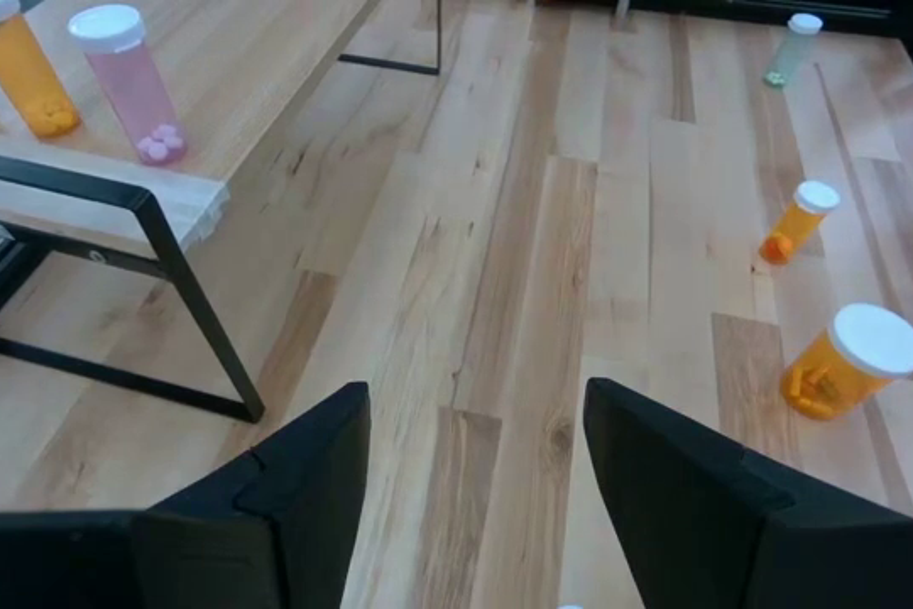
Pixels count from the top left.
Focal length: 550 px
how much further does the gripper need to advance to be level with the pink bottle
A rough figure will do. -> 14 centimetres.
As seen by the hand camera, should the hand move up or down to line up on the pink bottle? -> Up.
How much lateral travel brings the tool tip in line with the pink bottle? A rough figure will do. -> 13 centimetres left.
